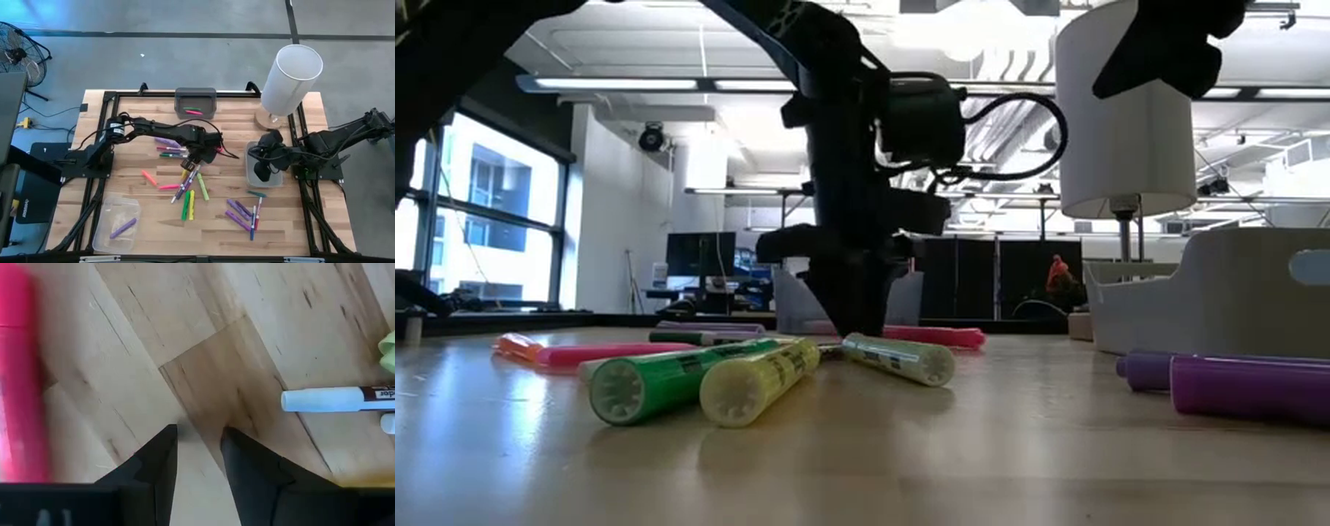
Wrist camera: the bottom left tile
Operator: distance left right from fingers to the pink marker at x=9, y=372 in centimeters? Format: JSON Use signs: + is right.
Robot: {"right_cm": -8.4}
Operator: For the pink marker at x=9, y=372, give the up-or-down offset from the gripper's boresight in the wrist image. Measure in centimeters. Format: JSON Count down as positive.
Robot: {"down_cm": -3.1}
